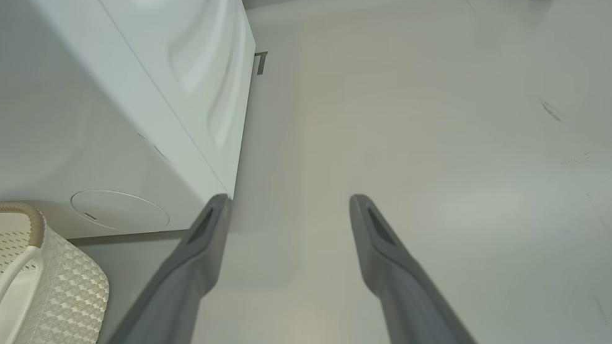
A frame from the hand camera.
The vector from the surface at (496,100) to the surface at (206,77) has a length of 0.451 m.
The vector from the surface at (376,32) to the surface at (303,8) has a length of 0.270 m.
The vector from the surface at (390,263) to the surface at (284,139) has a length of 0.480 m.
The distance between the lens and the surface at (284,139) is 0.551 m.
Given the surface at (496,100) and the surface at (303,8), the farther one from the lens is the surface at (303,8).
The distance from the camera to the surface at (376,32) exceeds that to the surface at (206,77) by 0.325 m.
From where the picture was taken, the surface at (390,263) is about 0.083 m away.
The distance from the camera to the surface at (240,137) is 0.532 m.
